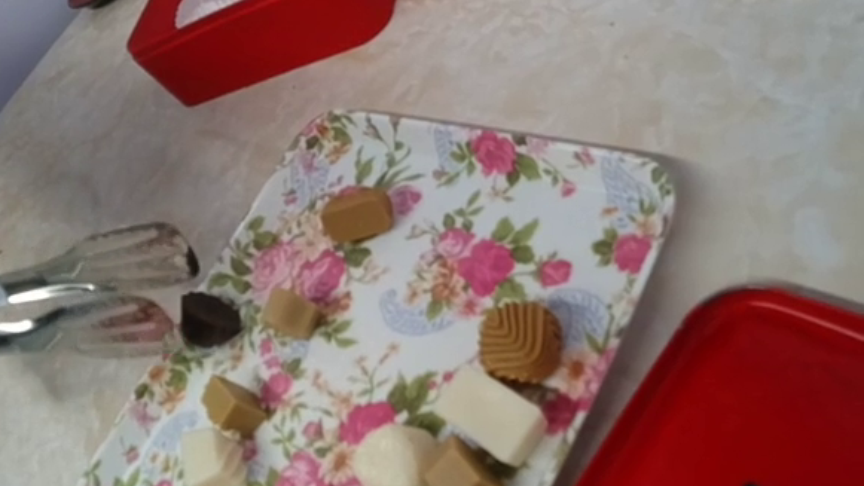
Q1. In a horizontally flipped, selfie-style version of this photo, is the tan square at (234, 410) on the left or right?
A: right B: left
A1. A

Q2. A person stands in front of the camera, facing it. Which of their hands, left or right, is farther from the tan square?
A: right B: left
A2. B

